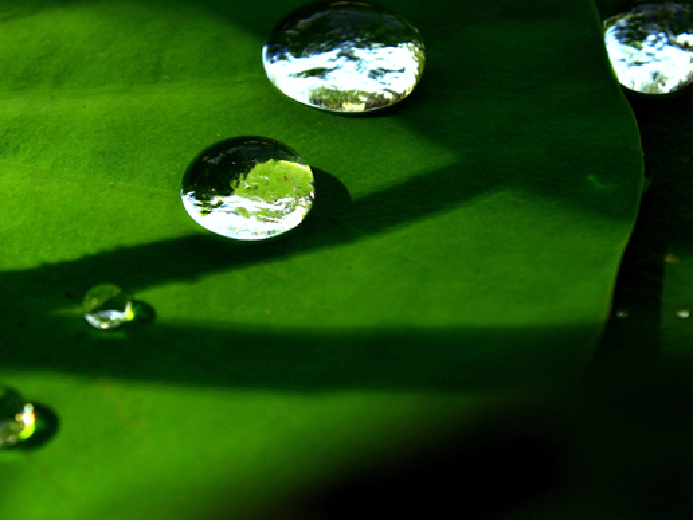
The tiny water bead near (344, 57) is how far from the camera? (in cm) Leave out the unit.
5.3
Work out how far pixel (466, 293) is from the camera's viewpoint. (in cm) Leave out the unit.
4.5
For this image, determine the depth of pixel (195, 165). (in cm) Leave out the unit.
4.9
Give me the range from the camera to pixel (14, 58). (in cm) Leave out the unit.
5.4
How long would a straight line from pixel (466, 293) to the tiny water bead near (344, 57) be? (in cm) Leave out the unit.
1.9
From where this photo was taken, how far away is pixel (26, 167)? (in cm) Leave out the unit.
4.9
